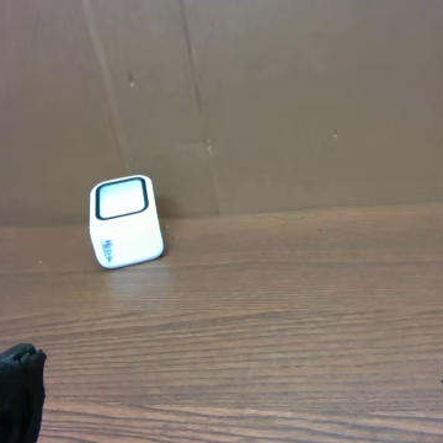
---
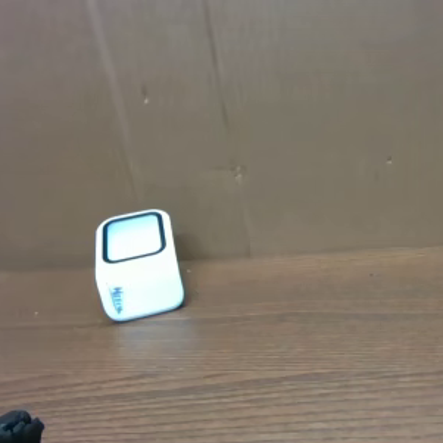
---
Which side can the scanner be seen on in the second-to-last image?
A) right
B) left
B
